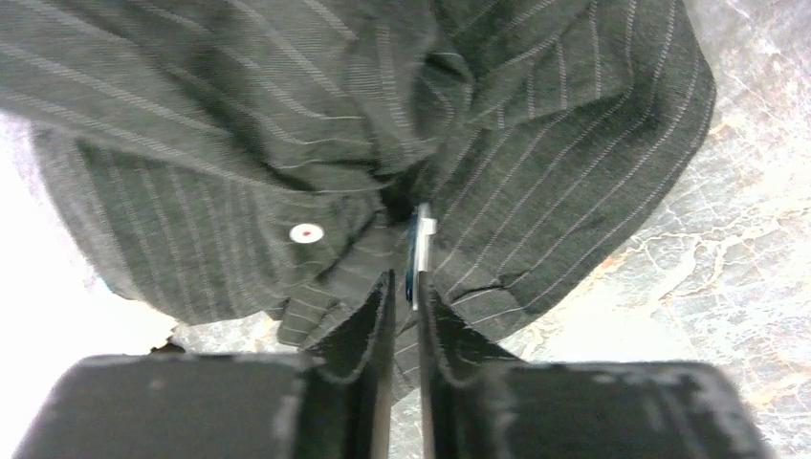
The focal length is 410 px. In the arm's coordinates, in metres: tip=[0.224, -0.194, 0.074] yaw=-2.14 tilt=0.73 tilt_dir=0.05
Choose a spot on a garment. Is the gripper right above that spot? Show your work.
Garment: at (246, 119)
Spot straight below the gripper: (460, 239)
Gap right in the image ≈ -0.022 m
Gap up in the image ≈ 0.058 m
Image right, in the arm's axes = (cos(yaw), sin(yaw)) = (cos(-2.14), sin(-2.14)) = (-0.539, -0.842)
Image up, in the arm's axes = (-sin(yaw), cos(yaw)) = (0.842, -0.539)
Move = gap right × image right + gap up × image up = -0.022 × (-0.539, -0.842) + 0.058 × (0.842, -0.539) = (0.061, -0.013) m
New position = tip + move = (0.224, -0.194) + (0.061, -0.013) = (0.285, -0.207) m
Length of the move = √(0.061² + (-0.013)²) = 0.062 m
Lined up (within 0.02 m)? 0.062 ≥ 0.02, so no
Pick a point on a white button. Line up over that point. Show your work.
White button: at (305, 233)
Spot straight below the gripper: (460, 239)
Gap right in the image ≈ -0.042 m
Gap up in the image ≈ 0.014 m
Image right, in the arm's axes = (cos(yaw), sin(yaw)) = (cos(-2.14), sin(-2.14)) = (-0.539, -0.842)
Image up, in the arm's axes = (-sin(yaw), cos(yaw)) = (0.842, -0.539)
Move = gap right × image right + gap up × image up = -0.042 × (-0.539, -0.842) + 0.014 × (0.842, -0.539) = (0.034, 0.028) m
New position = tip + move = (0.224, -0.194) + (0.034, 0.028) = (0.258, -0.166) m
Length of the move = √(0.034² + 0.028²) = 0.044 m
Lined up already (within 0.02 m)? 0.044 ≥ 0.02, so no
